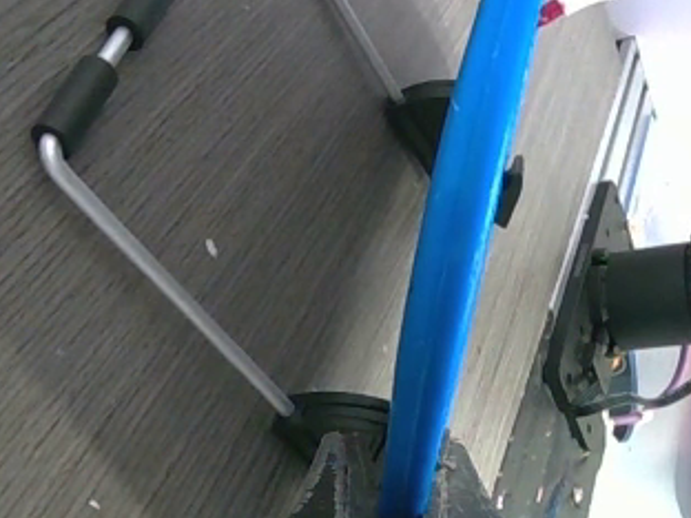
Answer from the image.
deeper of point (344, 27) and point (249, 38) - point (344, 27)
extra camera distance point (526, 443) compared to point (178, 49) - 17.0 cm
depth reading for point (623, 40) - 74.7 cm
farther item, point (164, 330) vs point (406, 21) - point (406, 21)
